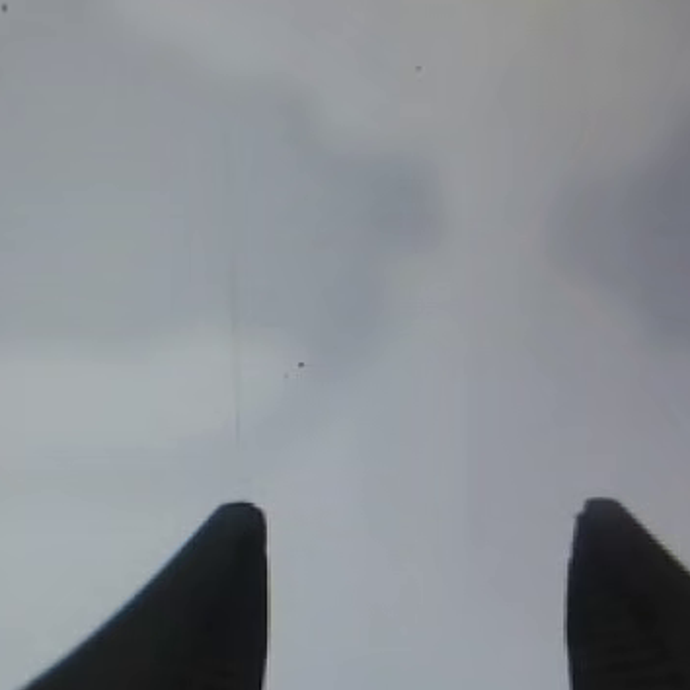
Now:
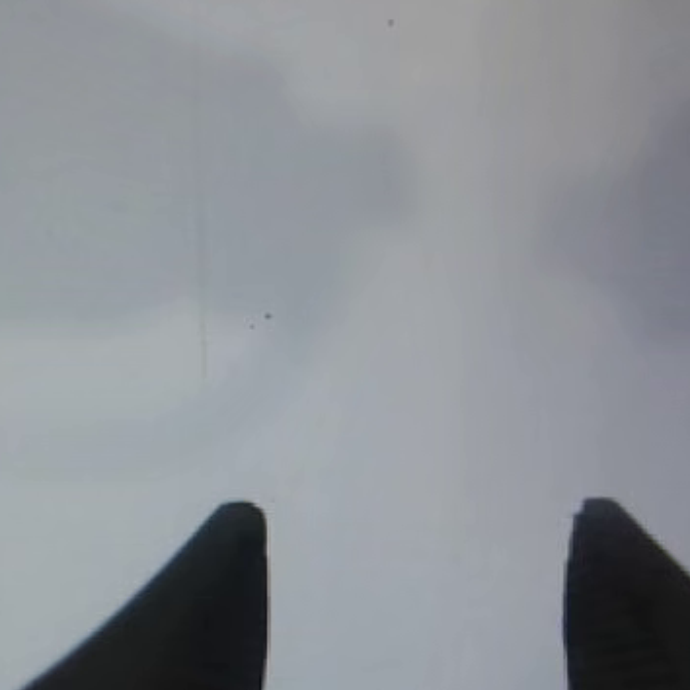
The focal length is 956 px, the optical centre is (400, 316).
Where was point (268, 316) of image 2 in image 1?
[293, 347]
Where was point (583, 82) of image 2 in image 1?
[609, 117]
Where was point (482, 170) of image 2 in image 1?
[507, 204]
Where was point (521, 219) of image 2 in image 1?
[545, 252]
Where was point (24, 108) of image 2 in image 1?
[58, 141]
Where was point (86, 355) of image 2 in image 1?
[115, 384]
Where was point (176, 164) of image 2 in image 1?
[205, 197]
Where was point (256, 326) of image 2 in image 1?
[281, 356]
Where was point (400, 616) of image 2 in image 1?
[422, 647]
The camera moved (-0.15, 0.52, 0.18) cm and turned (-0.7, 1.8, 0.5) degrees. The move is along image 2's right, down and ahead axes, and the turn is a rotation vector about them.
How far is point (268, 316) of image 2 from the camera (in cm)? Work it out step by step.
Match in image 1: (293, 347)
Lens distortion: small
With the camera's turn undone = (293, 347) rotated by (0.7, -1.8, -0.5) degrees = (263, 336)
Disparity in y = 336 - 316 = 20 px
Pixels from centre = 336 - 316 = 20 px
Depth = (focal length * move down - pixels from centre * move ahead) / disparity = (956 * 0.52 - 20 * 0.18) / 20 = (497.12 - 3.6) / 20 = 493.52 / 20 = 24.7 cm
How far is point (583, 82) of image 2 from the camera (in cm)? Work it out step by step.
Match in image 1: (609, 117)
Lens distortion: small
With the camera's turn undone = (609, 117) rotated by (0.7, -1.8, -0.5) degrees = (576, 104)
Disparity in y = 104 - 82 = 22 px
Pixels from centre = 104 - 316 = -212 px
Depth = (focal length * move down - pixels from centre * move ahead) / disparity = (956 * 0.52 - (-212) * 0.18) / 22 = (497.12 - (-38.16)) / 22 = 535.28 / 22 = 24.3 cm
